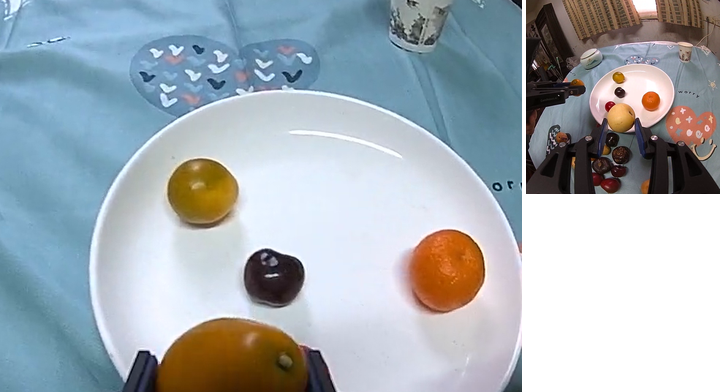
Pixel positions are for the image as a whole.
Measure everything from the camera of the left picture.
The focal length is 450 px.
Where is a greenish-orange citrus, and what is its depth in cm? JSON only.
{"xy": [230, 385], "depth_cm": 10.0}
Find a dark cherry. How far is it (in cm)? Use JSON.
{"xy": [273, 278], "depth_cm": 23.5}
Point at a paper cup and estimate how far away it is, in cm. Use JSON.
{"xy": [421, 6], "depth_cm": 35.2}
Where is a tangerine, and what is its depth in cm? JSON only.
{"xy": [448, 270], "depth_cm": 22.5}
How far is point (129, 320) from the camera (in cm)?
22.8
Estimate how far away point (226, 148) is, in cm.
29.7
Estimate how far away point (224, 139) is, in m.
0.296
